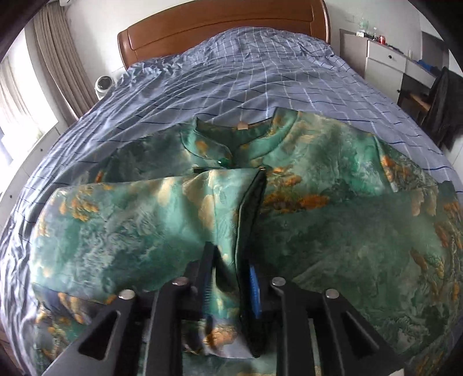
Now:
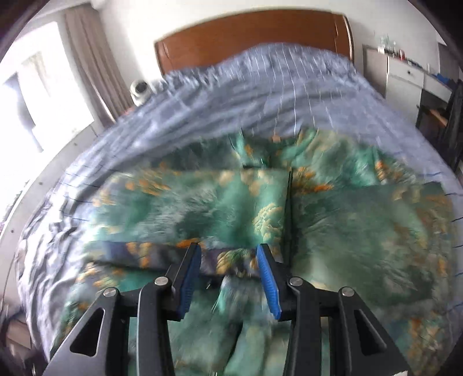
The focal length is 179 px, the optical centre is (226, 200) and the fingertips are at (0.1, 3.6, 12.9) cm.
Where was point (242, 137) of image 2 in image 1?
[195, 128]
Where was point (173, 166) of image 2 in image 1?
[110, 176]
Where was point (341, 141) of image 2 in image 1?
[331, 128]
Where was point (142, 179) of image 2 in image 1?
[74, 198]
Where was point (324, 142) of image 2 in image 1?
[309, 129]
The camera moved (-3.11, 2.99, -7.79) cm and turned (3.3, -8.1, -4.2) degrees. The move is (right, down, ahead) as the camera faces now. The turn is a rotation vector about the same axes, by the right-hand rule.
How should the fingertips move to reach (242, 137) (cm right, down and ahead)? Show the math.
Same point in image 1: (195, 128)
Lens distortion: too large to triangulate
Depth ~ 31.3 cm
Right of the camera ~ 3.0 cm
Down from the camera ~ -11.5 cm
From the fingertips = (right, down, depth) - fingertips = (3.0, -11.5, 31.3) - (0.1, 3.6, 12.9) = (2.9, -15.1, 18.4) cm
Would the fingertips close on that exact spot? no
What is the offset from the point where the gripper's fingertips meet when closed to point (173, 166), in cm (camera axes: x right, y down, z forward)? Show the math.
Same point in image 1: (110, 176)
Lens distortion: too large to triangulate
Depth ~ 30.1 cm
Right of the camera ~ -9.4 cm
Down from the camera ~ -6.0 cm
From the fingertips = (right, down, depth) - fingertips = (-9.4, -6.0, 30.1) - (0.1, 3.6, 12.9) = (-9.5, -9.6, 17.2) cm
Would the fingertips close on that exact spot? no
